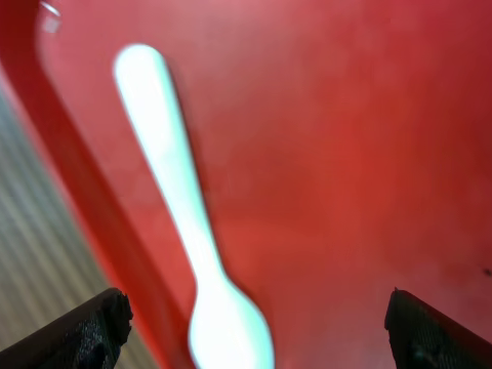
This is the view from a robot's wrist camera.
Query: Does hugging the left side of the frame give more or less clearance from the red tray seen at column 385, row 114 than hugging the right side?
Result: More.
Query: Taking max over x of the image's centre point and the red tray seen at column 385, row 114, which would be picked, the object or the centre?
Result: The object.
